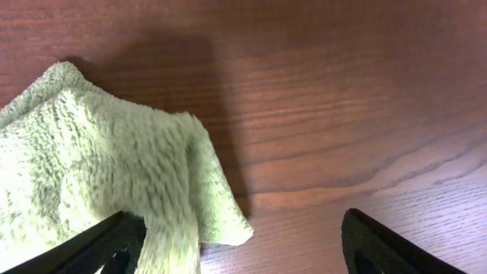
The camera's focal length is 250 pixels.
1. Find the distance between the cloth seen at [103, 156] and the camera. (Unit: centimetres) Round it.
13 cm
2. Would the gripper have to move left or right to meet the cloth seen at [103, 156]?
Left
